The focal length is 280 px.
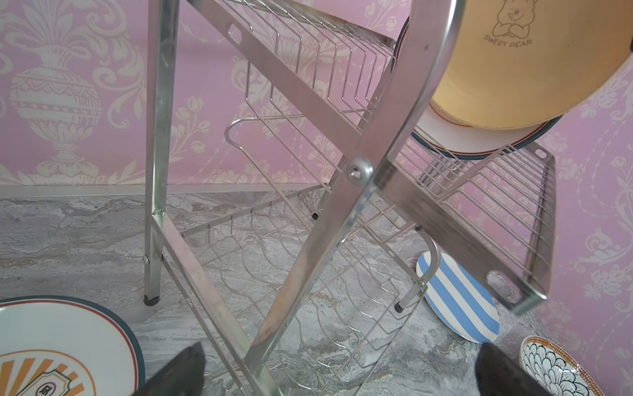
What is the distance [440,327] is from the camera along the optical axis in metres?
0.50

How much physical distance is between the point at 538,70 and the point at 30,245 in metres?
0.59

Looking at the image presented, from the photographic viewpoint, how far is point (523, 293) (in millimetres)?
89

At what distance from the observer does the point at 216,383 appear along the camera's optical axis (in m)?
0.32

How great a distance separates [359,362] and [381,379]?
0.04 m

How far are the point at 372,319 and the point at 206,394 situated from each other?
25.9cm

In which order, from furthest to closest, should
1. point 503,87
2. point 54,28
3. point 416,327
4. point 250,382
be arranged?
1. point 416,327
2. point 54,28
3. point 503,87
4. point 250,382

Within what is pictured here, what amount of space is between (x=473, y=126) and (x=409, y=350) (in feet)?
1.11

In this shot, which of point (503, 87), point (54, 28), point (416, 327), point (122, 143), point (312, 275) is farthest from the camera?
point (416, 327)

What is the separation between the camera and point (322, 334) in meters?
0.41

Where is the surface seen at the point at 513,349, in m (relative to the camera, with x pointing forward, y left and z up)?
(0.532, -0.400, -0.288)

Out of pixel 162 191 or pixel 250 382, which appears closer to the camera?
pixel 250 382

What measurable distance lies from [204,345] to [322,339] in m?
0.16

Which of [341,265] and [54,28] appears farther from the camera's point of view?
[341,265]

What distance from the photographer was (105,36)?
0.35 meters

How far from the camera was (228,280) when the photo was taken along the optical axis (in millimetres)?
417

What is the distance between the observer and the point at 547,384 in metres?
0.49

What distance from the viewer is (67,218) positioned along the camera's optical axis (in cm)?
39.6

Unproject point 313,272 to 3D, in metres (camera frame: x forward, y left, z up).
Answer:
(0.136, 0.001, -0.034)

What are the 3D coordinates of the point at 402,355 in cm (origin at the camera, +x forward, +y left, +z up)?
(43.2, -13.7, -23.4)

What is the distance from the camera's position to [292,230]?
0.54 metres

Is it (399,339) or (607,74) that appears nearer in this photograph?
(607,74)

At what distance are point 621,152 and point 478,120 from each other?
0.55 metres
